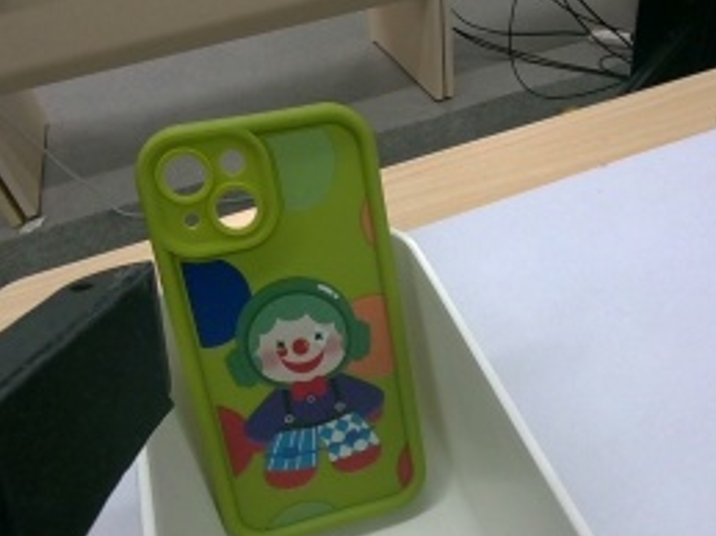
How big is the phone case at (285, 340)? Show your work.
Real span ≈ 14.9 cm
Opposite edges: (248, 117), (317, 531)
Apparent span = √((317 − 248)² + (531 − 117)²) = 420 px
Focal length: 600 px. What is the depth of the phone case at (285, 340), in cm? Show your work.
Distance from the camera = focal length × real span / apparent span = 600 × 14.9 / 420 = 21.3 cm
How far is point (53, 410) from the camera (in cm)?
6.4
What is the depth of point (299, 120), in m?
0.190
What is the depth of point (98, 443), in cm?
7.2
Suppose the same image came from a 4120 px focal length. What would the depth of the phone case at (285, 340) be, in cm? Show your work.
Distance from the camera = focal length × real span / apparent span = 4120 × 14.9 / 420 = 146.2 cm
